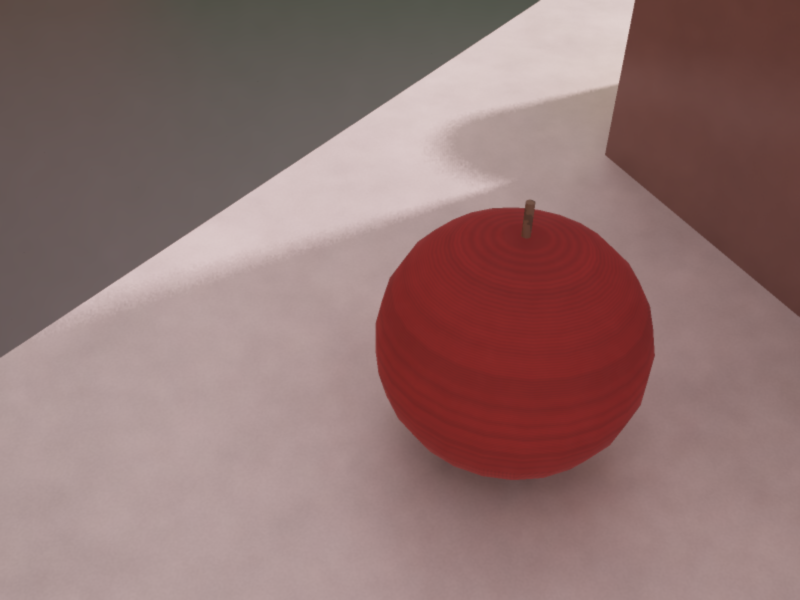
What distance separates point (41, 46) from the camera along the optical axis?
2829 mm

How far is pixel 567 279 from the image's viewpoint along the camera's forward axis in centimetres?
20.4

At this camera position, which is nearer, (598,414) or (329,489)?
(598,414)

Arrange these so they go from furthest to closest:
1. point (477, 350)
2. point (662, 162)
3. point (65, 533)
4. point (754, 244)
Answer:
point (662, 162) → point (754, 244) → point (65, 533) → point (477, 350)

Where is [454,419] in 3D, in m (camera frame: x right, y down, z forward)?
(0.014, 0.030, 0.207)

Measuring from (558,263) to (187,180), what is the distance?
2034 millimetres

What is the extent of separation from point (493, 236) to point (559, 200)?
16.4 cm

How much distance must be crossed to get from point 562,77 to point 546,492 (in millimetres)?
308

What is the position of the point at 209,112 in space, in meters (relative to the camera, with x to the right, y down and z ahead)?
(-0.569, -0.560, 2.448)

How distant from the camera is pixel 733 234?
33.0cm

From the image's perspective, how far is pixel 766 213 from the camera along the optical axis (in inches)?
12.23

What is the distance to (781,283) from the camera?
1.020ft

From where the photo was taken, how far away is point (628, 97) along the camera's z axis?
376 mm

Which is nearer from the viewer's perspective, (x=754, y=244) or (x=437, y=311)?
(x=437, y=311)

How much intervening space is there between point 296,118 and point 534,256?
90.83 inches

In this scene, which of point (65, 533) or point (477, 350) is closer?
point (477, 350)

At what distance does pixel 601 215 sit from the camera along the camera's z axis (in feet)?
1.180

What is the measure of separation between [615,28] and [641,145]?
8.06 inches

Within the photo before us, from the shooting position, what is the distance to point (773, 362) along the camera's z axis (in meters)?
0.286

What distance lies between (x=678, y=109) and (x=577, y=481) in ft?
0.594

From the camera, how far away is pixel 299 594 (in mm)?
211

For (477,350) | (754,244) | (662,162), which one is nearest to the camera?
(477,350)

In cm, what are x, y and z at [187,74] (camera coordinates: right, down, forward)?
(-69.1, -73.3, 266.6)
